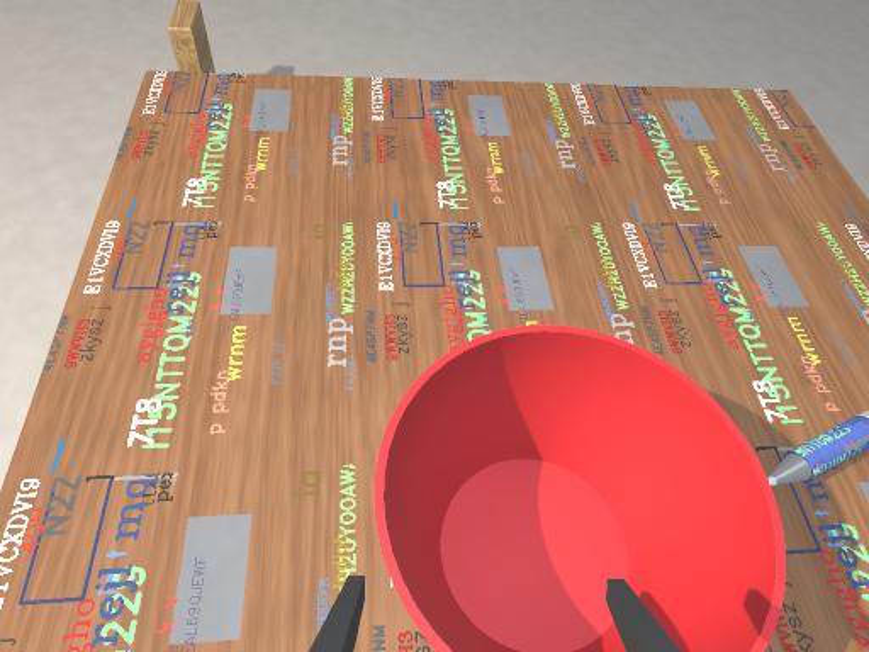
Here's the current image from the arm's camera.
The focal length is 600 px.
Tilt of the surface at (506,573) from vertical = 90 deg
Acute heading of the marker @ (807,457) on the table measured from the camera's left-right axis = 26 deg
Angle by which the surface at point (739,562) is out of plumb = 15 deg
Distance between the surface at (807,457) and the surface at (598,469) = 114 mm
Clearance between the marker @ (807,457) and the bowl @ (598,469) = 70 mm
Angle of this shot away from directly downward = 36 deg
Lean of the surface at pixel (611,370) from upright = 15 deg
